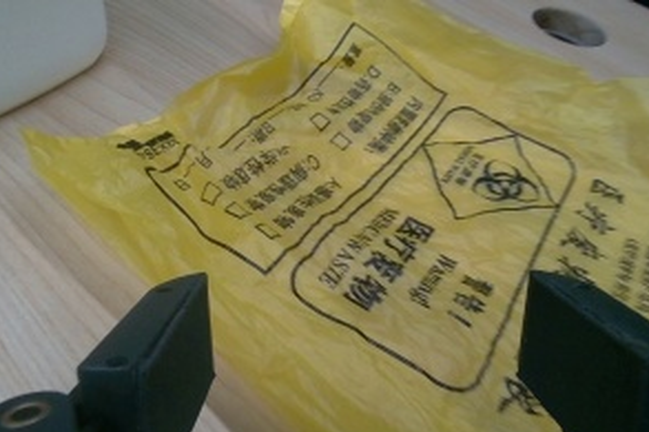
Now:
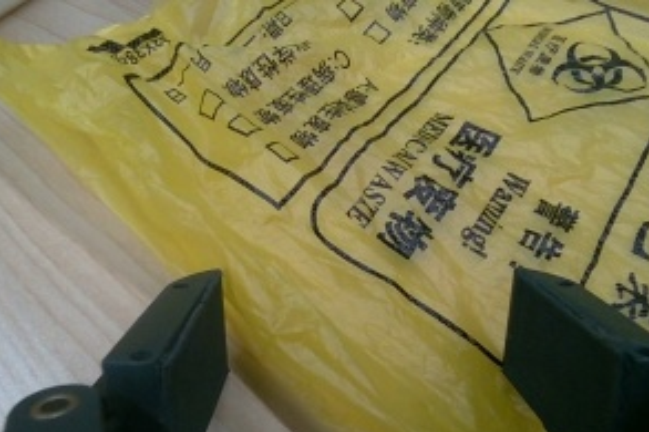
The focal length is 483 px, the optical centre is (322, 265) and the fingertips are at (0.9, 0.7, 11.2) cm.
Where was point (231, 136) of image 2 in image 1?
[227, 218]
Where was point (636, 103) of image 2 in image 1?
[532, 210]
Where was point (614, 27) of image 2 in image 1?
[519, 149]
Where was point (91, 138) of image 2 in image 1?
[120, 216]
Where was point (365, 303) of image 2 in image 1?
[333, 346]
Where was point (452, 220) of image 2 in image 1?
[401, 283]
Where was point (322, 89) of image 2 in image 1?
[297, 185]
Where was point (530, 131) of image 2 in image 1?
[456, 226]
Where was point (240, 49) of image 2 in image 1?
[233, 151]
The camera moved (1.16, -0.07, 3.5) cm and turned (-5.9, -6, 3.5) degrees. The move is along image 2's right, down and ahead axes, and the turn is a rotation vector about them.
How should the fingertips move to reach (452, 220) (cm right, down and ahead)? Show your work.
In image 1: (401, 283)
Lens distortion: small
Corrected for the turn = (401, 283) rotated by (5.9, 6, -3.5) degrees = (454, 226)
Parallax in y = 226 − 220 = 6 px, too small to triangulate
Estimated depth ≈ 10.5 cm
Right of the camera = (x − centre x) × depth ÷ focal length = (452 − 322) × 10.5 ÷ 483 = 2.8 cm
Down from the camera = (y − centre y) × depth ÷ focal length = (220 − 265) × 10.5 ÷ 483 = -1.0 cm
From the fingertips = (right, down, depth) − fingertips = (2.8, -1.0, 10.5) − (0.9, 0.7, 11.2) = (1.9, -1.7, -0.7) cm
If I closed now, would that point be between the fingertips? maybe
